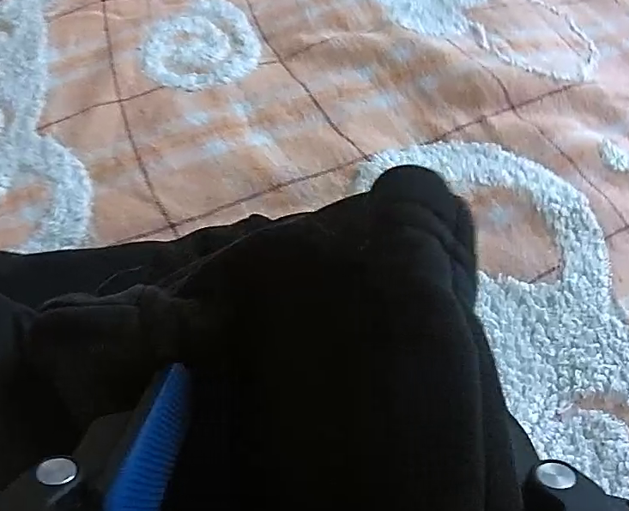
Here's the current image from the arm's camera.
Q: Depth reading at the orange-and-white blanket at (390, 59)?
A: Around 237 mm
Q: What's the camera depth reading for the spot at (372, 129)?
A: Around 218 mm
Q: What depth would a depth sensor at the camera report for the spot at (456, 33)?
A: Around 250 mm
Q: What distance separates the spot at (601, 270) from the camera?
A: Around 188 mm
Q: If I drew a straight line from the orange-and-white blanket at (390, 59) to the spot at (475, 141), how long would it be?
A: Around 59 mm
